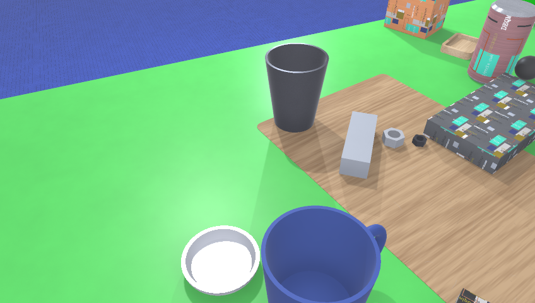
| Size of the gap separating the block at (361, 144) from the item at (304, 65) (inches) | 1.9 inches |
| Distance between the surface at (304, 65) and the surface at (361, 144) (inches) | 5.7 inches |
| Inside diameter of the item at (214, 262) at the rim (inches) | 2.7 inches |
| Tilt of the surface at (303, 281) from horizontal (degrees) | 0° |
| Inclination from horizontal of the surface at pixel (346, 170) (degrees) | 90° |
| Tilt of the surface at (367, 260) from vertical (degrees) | 4° |
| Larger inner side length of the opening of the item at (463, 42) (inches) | 2.5 inches |
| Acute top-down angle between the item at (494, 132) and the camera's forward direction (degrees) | 53° |
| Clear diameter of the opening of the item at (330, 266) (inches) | 3.3 inches |
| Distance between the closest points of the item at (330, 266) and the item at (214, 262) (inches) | 0.8 inches |
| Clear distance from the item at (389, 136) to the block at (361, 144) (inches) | 0.4 inches |
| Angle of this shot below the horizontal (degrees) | 41° |
